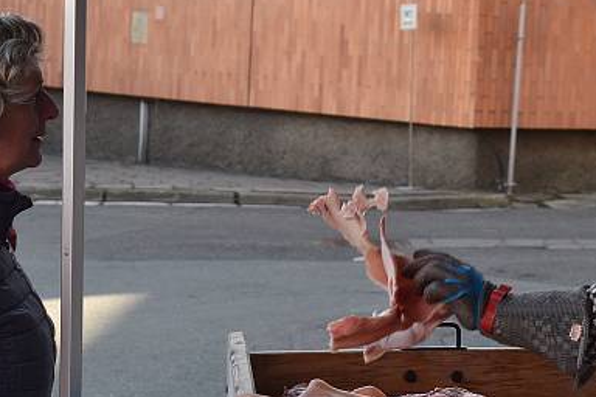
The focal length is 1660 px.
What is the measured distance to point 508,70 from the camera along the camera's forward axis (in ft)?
54.3

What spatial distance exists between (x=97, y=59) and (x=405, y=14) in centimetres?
432

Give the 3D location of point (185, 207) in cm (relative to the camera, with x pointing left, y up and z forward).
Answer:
(108, -8, 1601)

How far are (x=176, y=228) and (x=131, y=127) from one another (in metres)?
5.43

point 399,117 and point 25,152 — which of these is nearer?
point 25,152

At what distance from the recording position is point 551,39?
54.7 ft

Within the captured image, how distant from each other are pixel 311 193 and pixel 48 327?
13080 mm

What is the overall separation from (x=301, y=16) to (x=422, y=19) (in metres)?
1.54

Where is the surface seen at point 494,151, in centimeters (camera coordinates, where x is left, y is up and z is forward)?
(-201, 49, 1688)

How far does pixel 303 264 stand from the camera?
489 inches

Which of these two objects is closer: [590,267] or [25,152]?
[25,152]

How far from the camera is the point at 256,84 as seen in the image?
18.2m

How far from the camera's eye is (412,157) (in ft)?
56.2

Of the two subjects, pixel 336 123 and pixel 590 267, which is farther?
pixel 336 123

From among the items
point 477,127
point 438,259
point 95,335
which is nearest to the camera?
point 438,259

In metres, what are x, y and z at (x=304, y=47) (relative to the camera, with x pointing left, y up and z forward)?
(-0.08, 1.61, 17.70)

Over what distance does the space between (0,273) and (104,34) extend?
53.7 feet

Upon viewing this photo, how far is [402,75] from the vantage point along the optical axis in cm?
1700

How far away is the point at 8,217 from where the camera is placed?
3.34 meters

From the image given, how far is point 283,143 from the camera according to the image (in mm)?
18217

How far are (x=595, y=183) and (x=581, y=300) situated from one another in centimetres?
1444

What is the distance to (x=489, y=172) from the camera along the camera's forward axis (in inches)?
665

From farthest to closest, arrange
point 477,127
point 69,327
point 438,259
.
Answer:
point 477,127
point 69,327
point 438,259
